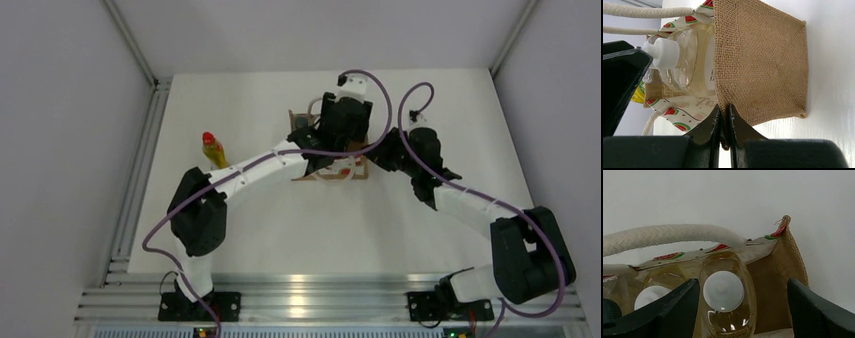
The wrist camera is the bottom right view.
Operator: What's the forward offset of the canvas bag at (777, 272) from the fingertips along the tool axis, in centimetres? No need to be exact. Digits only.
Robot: 13
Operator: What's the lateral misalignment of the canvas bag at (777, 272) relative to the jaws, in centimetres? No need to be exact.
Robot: 6 right
